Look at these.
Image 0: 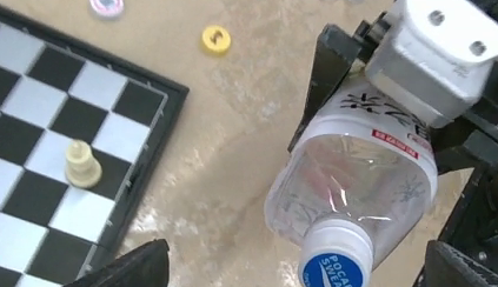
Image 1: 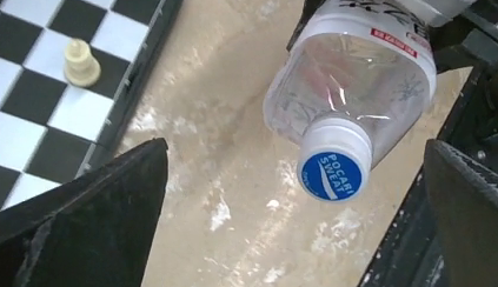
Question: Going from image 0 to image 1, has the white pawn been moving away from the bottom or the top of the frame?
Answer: the bottom

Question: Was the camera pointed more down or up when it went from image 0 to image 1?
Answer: down

